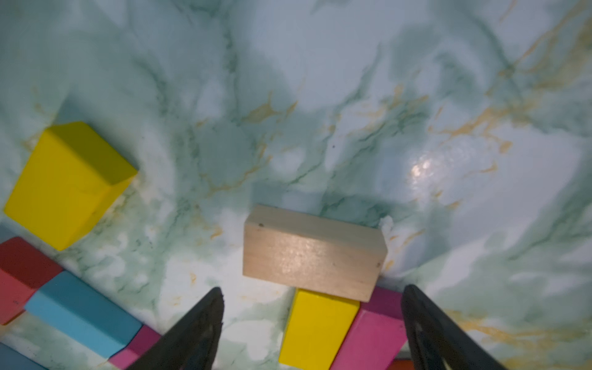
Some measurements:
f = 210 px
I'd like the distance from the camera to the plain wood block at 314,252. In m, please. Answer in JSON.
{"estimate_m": 0.088}
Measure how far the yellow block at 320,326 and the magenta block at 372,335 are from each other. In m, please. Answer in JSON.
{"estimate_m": 0.026}
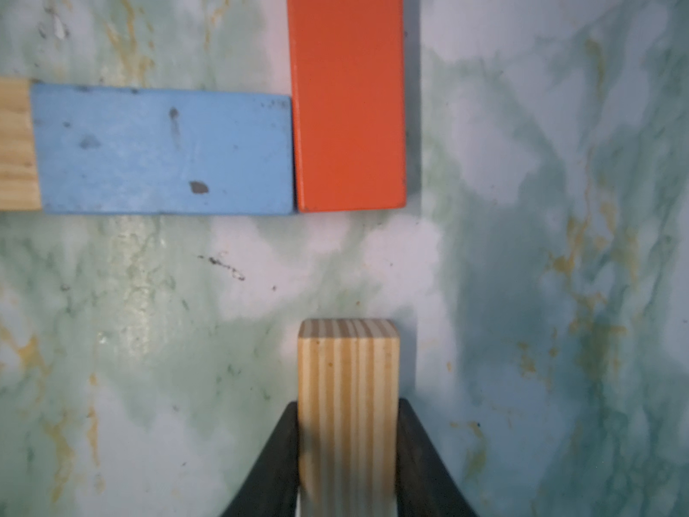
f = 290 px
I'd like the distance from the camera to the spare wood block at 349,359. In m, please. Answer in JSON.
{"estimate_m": 0.080}
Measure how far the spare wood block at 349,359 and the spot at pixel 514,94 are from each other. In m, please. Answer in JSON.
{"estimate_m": 0.093}
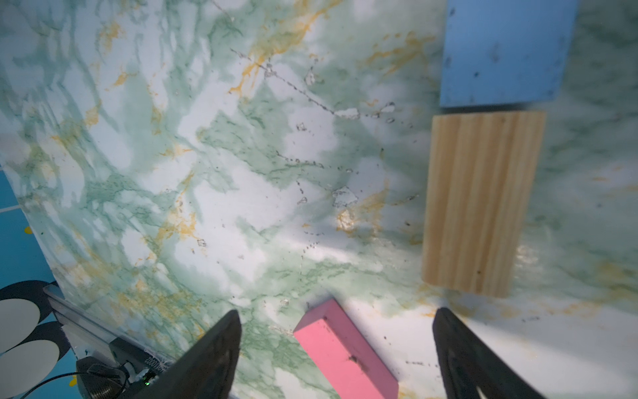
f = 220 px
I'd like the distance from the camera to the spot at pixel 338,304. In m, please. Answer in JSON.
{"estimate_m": 0.129}
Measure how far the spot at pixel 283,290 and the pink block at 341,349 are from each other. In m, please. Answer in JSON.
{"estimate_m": 0.049}
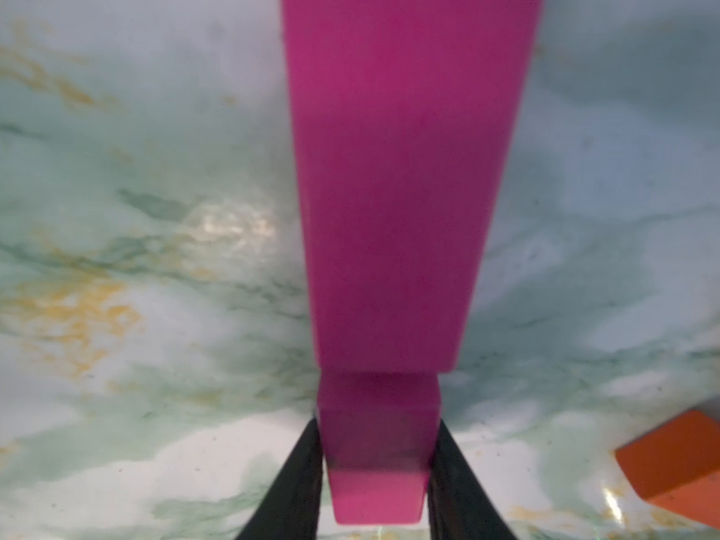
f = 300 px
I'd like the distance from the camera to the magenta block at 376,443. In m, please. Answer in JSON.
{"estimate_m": 0.077}
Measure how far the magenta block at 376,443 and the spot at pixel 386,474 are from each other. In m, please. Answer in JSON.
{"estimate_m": 0.014}
